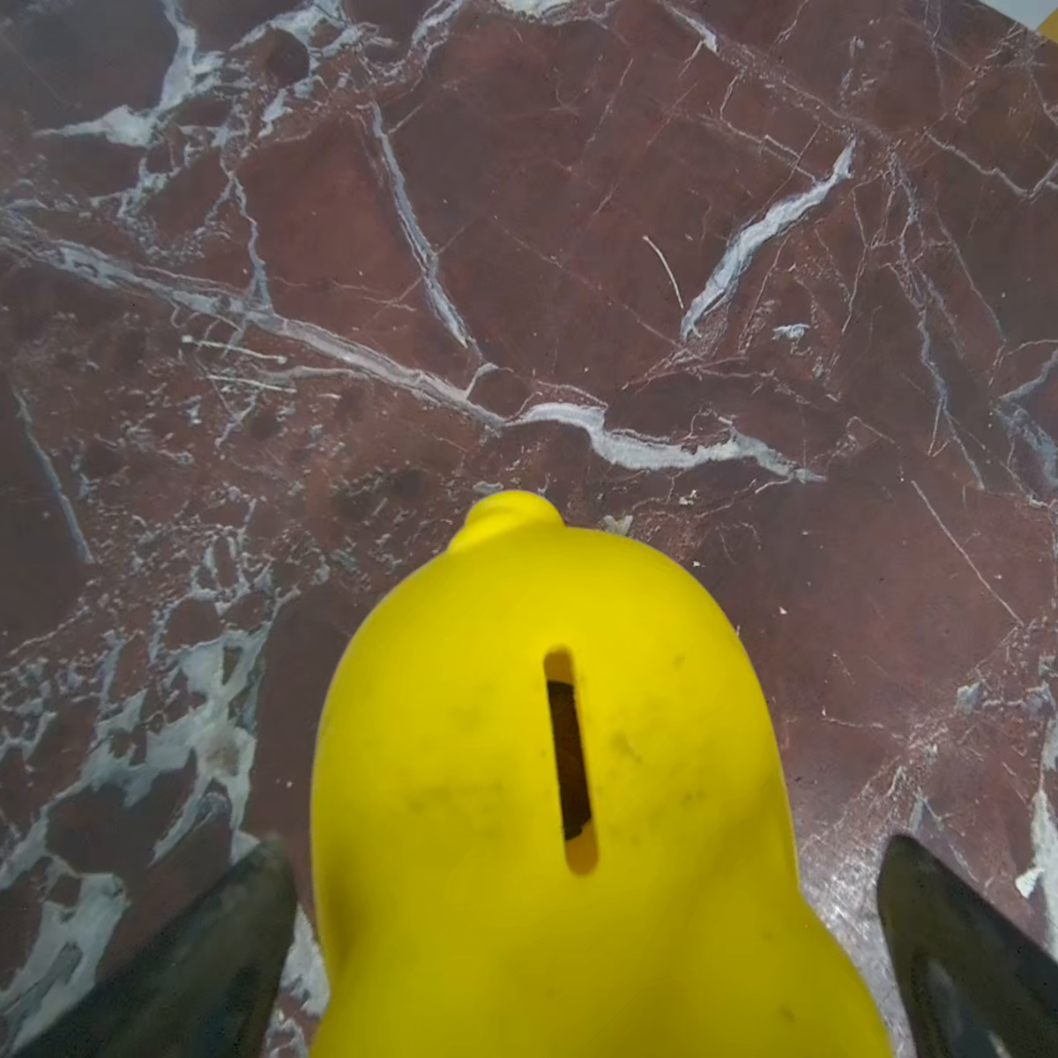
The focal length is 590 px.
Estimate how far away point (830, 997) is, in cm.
8.2
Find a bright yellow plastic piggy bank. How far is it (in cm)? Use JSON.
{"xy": [559, 901], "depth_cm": 8.7}
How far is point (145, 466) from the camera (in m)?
0.198
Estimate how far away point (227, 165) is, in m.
0.232
